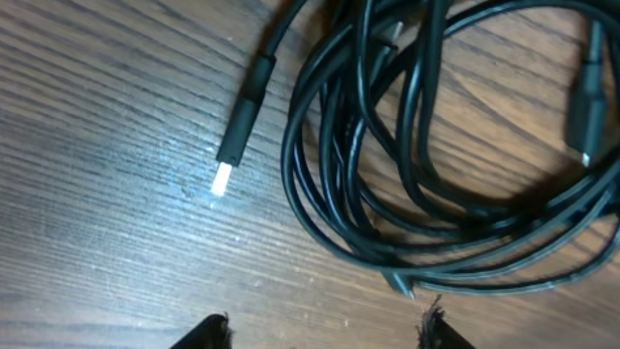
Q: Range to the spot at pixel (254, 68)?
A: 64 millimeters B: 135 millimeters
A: B: 135 millimeters
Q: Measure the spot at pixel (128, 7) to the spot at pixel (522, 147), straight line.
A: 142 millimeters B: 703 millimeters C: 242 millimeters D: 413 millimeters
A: A: 142 millimeters
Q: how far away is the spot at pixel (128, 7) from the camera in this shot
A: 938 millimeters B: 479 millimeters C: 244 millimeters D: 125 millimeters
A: D: 125 millimeters
